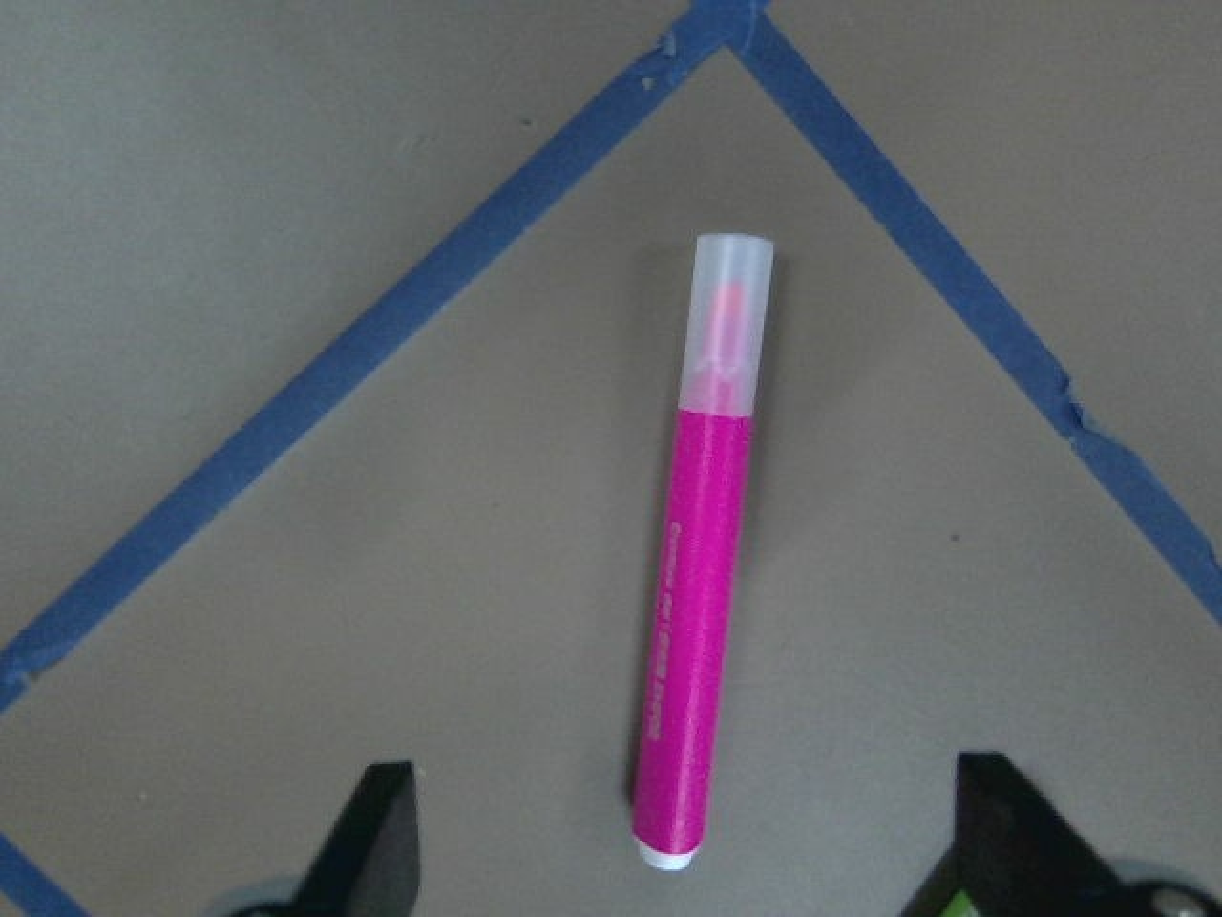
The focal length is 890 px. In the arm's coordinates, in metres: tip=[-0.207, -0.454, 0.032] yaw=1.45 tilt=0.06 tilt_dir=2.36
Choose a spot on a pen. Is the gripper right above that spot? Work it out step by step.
Pen: at (697, 652)
Spot straight below the gripper: (666, 726)
Gap right in the image: about 0.006 m
Gap up in the image: about 0.016 m
Image right, in the arm's axes = (cos(yaw), sin(yaw)) = (cos(1.45), sin(1.45)) = (0.121, 0.993)
Image up, in the arm's axes = (-sin(yaw), cos(yaw)) = (-0.993, 0.121)
Move = gap right * image right + gap up * image up = 0.006 * (0.121, 0.993) + 0.016 * (-0.993, 0.121) = (-0.015, 0.008) m
Goal = tip + move = (-0.207, -0.454) + (-0.015, 0.008) = (-0.222, -0.446) m
Distance to move = sqrt((-0.015)^2 + 0.008^2) = 0.017 m
Lined up (within 0.02 m)? 0.017 < 0.02, so yes
